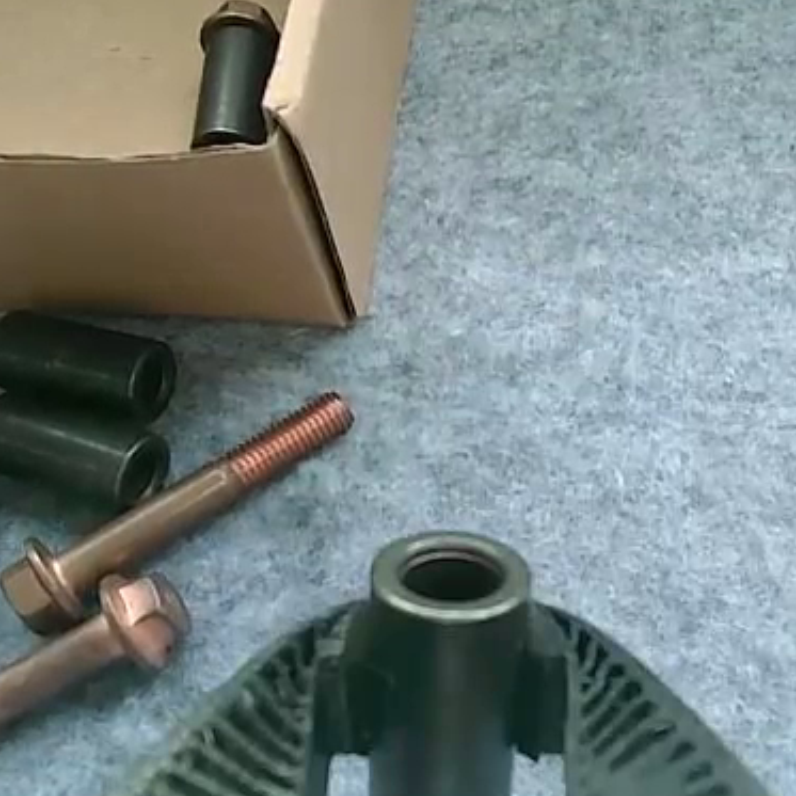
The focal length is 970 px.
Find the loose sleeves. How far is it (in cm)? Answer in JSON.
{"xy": [84, 363], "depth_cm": 20.2}
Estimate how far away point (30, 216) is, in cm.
18.2
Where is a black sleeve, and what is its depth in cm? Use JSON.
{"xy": [442, 679], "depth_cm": 10.9}
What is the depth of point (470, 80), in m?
0.25
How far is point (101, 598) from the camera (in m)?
0.18
